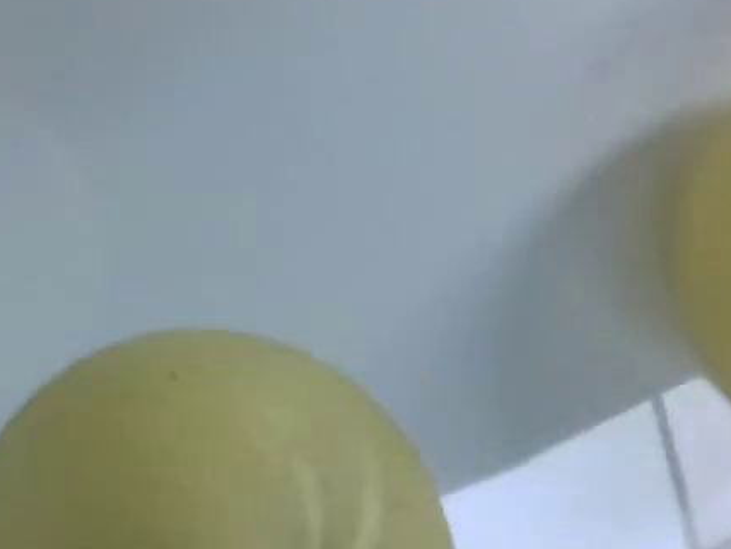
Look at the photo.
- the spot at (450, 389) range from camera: 8.6 in
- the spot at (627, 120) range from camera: 8.7 in
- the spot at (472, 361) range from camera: 8.6 in
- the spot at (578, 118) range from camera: 8.6 in
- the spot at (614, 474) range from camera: 9.1 in
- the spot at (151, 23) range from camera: 7.5 in
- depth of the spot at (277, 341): 8.0 in
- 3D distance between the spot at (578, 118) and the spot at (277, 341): 2.1 in
